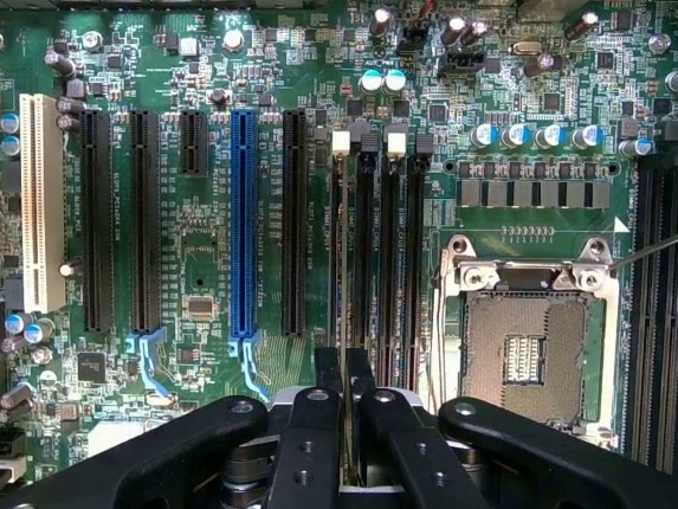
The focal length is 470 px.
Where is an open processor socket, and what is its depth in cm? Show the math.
Location: (529, 349)
Endpoints: (430, 339), (615, 342)
Size in the image = sqrt((615 - 430)^2 + (342 - 339)^2) = 185 px
True size: about 7.7 cm
Depth = focal length * true size / size in the image = 470 * 7.7 / 185 = 19.6 cm
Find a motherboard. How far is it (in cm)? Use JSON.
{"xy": [202, 262], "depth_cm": 19.6}
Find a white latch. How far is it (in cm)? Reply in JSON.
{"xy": [341, 140], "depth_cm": 17.3}
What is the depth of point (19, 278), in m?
0.194
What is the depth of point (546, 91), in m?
0.187
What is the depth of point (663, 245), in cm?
16.1
